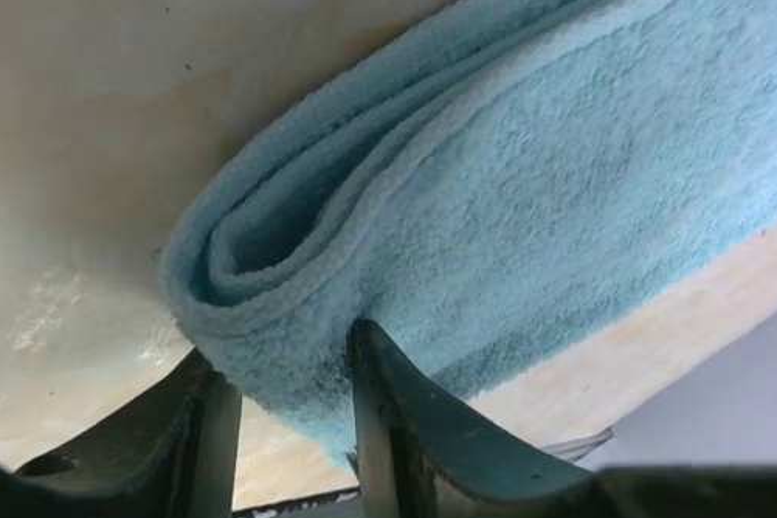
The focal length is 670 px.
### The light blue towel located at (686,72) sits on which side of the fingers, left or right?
Right.

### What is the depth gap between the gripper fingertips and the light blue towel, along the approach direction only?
38 mm.

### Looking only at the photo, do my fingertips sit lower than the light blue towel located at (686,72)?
Yes.

